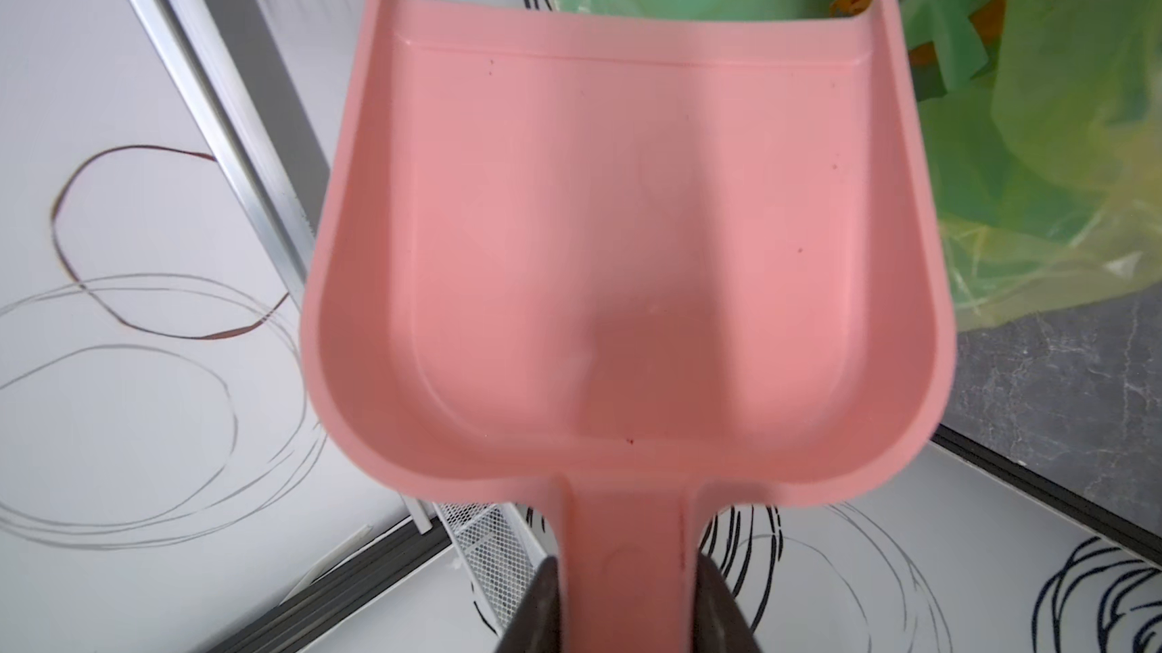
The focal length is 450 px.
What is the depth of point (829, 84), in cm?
12.9
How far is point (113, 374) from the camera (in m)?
0.288
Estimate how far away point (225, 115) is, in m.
0.255
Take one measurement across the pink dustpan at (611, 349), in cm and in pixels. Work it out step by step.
Physical size ≈ 13.2 cm
Edge pixels: (301, 334), (952, 366)
Size in the image = sqrt((952 - 301)^2 + (366 - 334)^2) = 652 px
